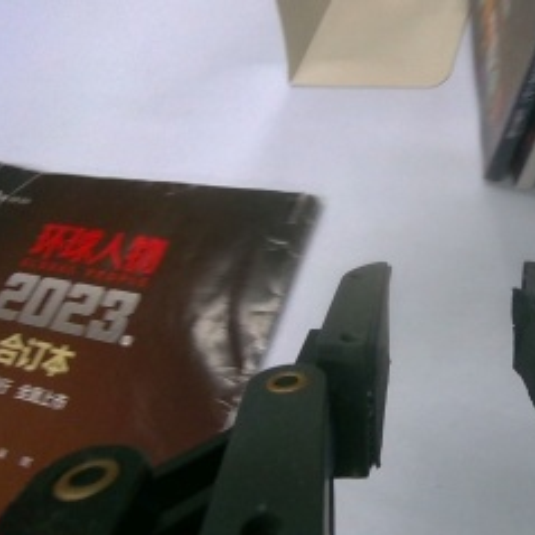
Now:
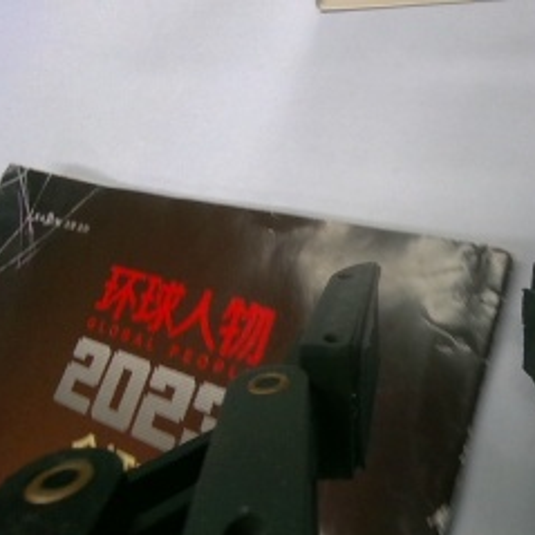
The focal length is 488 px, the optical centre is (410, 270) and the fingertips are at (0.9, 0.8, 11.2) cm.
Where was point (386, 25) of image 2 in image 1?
[339, 101]
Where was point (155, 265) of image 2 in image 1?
[80, 220]
